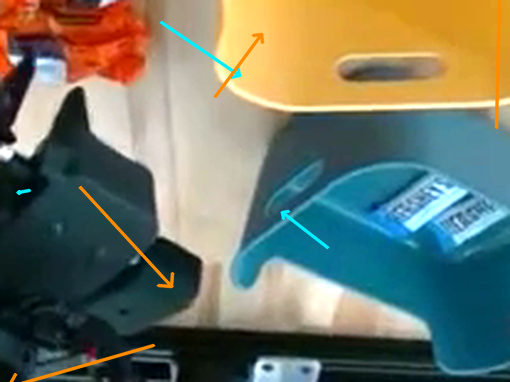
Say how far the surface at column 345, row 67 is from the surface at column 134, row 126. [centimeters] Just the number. 16.5
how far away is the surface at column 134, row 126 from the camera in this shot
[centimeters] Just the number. 46.4
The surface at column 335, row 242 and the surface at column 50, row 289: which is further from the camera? surface at column 335, row 242
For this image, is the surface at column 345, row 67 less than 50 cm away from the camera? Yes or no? Yes
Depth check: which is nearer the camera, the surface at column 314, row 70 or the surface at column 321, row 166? surface at column 314, row 70
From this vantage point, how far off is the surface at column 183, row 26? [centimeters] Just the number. 40.0
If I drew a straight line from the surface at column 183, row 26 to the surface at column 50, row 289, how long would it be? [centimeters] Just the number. 15.1
